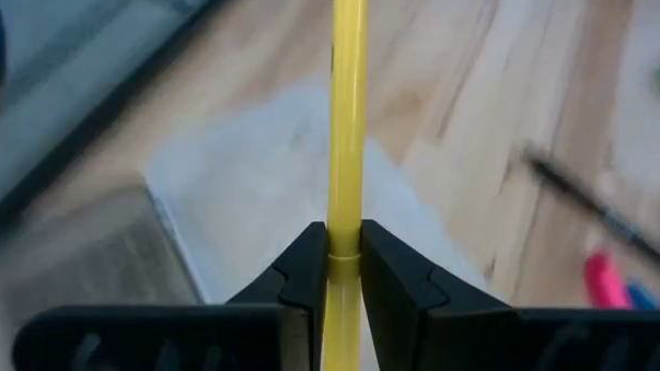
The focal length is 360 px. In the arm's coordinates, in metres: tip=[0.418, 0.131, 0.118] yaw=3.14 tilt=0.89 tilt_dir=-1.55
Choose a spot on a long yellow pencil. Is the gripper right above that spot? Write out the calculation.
Long yellow pencil: pixel (346, 119)
Going straight down, the gripper lands at: (346, 239)
Offset right in the picture ≈ 0.000 m
Offset up in the picture ≈ 0.023 m
Picture right, in the arm's axes = (cos(yaw), sin(yaw)) = (cos(3.14), sin(3.14)) = (-1.000, 0.002)
Picture up, in the arm's axes = (-sin(yaw), cos(yaw)) = (-0.002, -1.000)
Move = offset right * picture right + offset up * picture up = 0.000 * (-1.000, 0.002) + 0.023 * (-0.002, -1.000) = (0.000, -0.023) m
New position = tip + move = (0.418, 0.131) + (0.000, -0.023) = (0.418, 0.108) m
Length of the move = sqrt(0.000^2 + (-0.023)^2) = 0.023 m
Lined up (within 0.02 m)? 0.023 >= 0.02, so no
